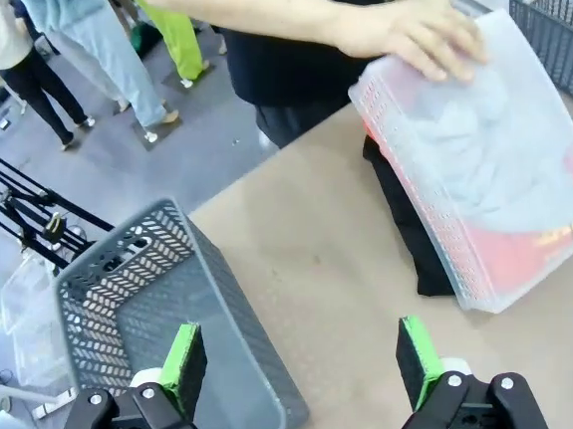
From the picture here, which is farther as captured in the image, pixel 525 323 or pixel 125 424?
pixel 525 323

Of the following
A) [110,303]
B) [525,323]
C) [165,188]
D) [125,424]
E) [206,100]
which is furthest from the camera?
[206,100]

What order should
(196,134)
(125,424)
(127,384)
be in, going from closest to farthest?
(125,424) < (127,384) < (196,134)

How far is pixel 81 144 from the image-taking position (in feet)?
7.956

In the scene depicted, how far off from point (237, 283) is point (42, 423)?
190.7cm

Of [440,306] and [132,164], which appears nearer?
[440,306]

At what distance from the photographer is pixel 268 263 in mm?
480

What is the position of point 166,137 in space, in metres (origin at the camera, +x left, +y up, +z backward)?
(0.735, 0.470, -2.096)

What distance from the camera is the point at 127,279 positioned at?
0.480 meters

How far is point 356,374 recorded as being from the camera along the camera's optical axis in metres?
0.379

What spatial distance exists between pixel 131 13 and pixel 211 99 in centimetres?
127.9

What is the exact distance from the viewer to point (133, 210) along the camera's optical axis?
189.0 centimetres

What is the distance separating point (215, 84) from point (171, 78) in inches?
18.43

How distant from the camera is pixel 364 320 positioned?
0.406 metres

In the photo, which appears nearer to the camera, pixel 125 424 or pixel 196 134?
pixel 125 424

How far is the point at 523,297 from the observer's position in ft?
1.160

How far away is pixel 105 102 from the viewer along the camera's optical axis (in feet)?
8.554

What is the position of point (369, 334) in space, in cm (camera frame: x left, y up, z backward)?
(-9.6, -14.1, -39.6)

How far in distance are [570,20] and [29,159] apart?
11.969 ft

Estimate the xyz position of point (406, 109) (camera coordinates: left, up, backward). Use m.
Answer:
(-0.110, 0.096, -0.310)

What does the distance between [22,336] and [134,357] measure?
179.2 centimetres

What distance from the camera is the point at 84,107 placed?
2.694 metres

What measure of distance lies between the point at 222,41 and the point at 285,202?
7.757 ft
